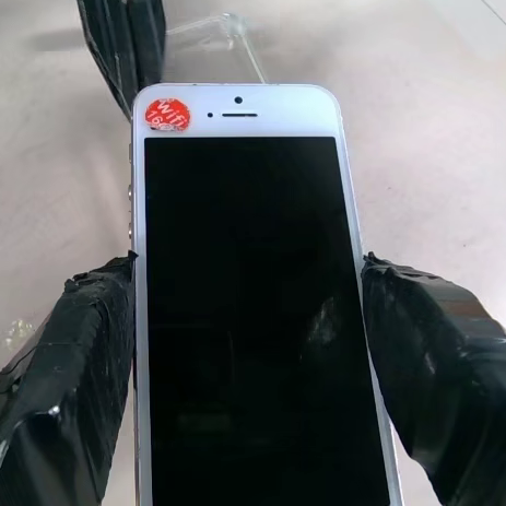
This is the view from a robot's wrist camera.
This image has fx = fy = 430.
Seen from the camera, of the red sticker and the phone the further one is the red sticker.
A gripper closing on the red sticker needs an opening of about 0.5 inches.
